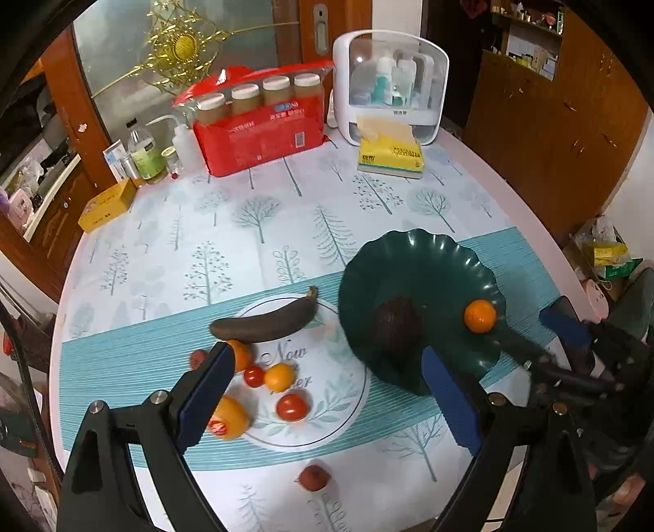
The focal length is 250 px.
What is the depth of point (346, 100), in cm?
44.2
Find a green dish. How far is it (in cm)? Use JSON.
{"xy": [423, 267], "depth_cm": 35.2}
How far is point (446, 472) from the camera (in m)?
0.21
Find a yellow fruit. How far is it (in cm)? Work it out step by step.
Pixel: (280, 375)
Opposite edges: (270, 367), (289, 387)
Apparent span = √((289 − 270)² + (387 − 367)²) = 28 px
Real span ≈ 3.0 cm
Distance from the camera = focal length × real span ÷ apparent span = 250 × 3.0 ÷ 28 = 26.8 cm
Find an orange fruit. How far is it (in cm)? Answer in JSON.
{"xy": [480, 316], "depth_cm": 27.4}
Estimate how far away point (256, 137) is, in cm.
45.5
